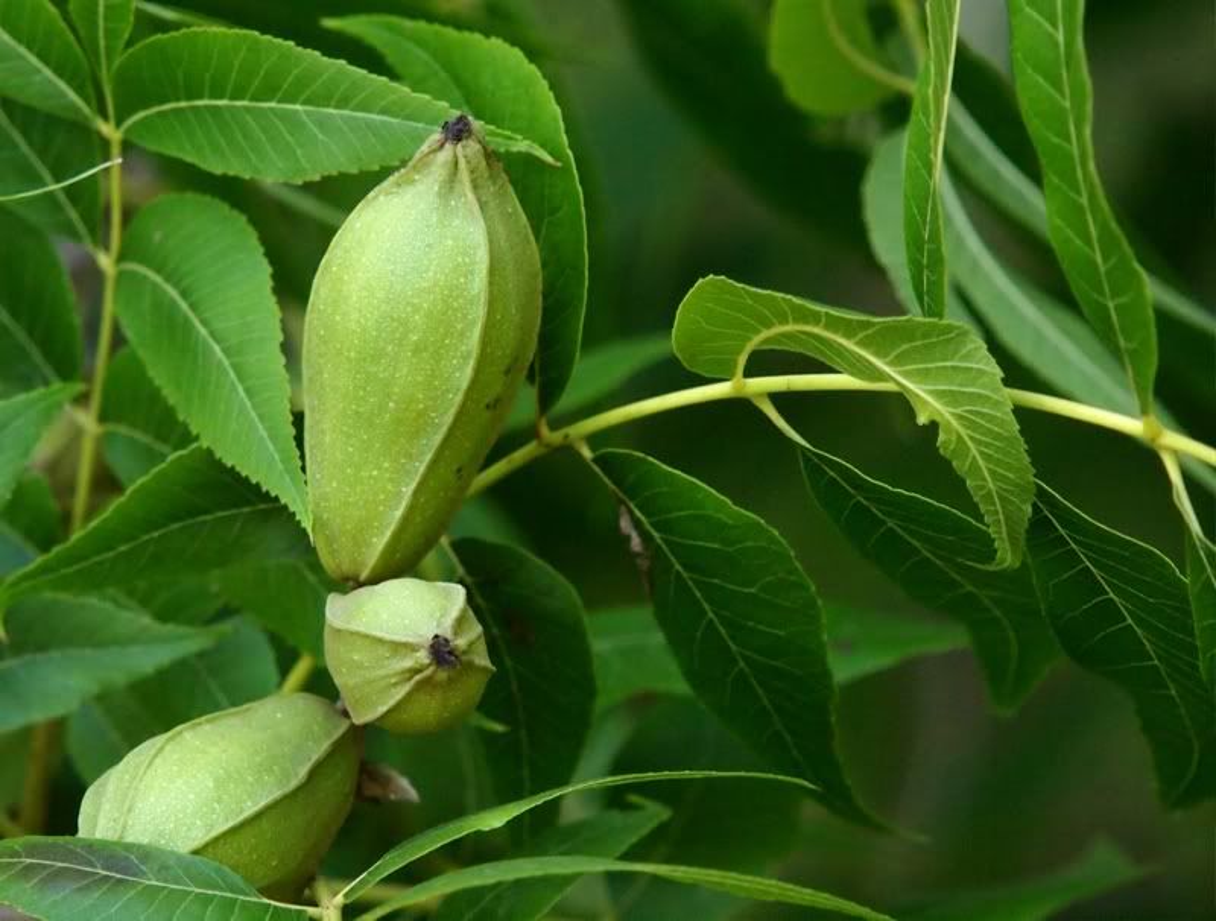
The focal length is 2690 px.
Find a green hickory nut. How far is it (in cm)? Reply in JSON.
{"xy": [417, 353], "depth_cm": 28.2}
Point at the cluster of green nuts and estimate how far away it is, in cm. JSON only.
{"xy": [371, 517], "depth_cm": 28.7}
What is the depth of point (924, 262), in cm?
29.3
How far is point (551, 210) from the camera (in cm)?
30.5
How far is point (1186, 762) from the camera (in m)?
0.31
